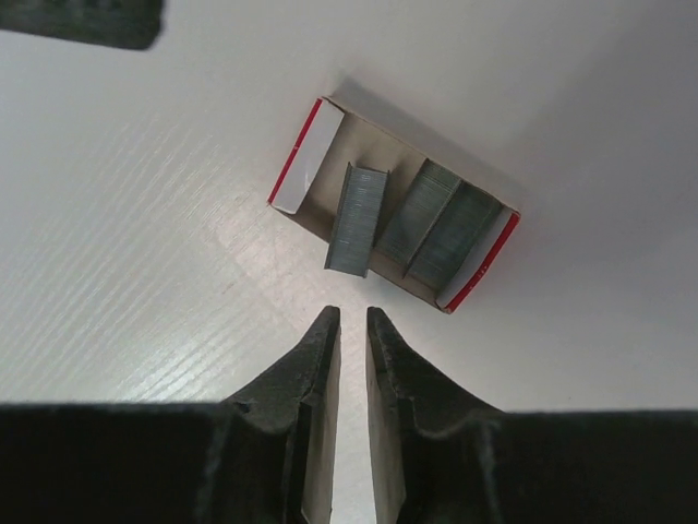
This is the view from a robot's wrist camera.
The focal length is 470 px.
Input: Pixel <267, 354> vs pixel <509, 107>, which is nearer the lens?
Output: Pixel <509, 107>
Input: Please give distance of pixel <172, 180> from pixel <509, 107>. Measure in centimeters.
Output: 11.5 centimetres
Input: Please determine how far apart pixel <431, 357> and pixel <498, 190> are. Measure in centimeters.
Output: 6.1 centimetres
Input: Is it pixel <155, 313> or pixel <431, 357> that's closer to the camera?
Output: Pixel <431, 357>
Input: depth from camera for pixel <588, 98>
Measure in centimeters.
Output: 12.3 centimetres
